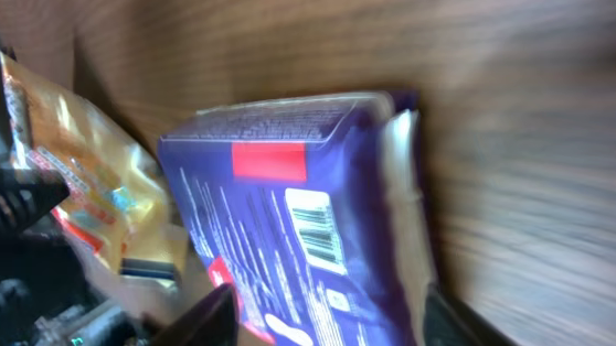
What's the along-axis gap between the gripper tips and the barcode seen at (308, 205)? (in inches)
1.2 in

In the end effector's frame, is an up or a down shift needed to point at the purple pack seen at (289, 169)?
up

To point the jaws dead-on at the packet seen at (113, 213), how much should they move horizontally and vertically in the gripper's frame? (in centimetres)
17.8 cm to the left / 8.0 cm down

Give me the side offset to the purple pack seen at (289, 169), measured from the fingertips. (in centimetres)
1.3 cm to the left

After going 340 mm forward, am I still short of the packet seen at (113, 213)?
nope

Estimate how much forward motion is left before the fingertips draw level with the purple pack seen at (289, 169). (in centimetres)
3.6 cm

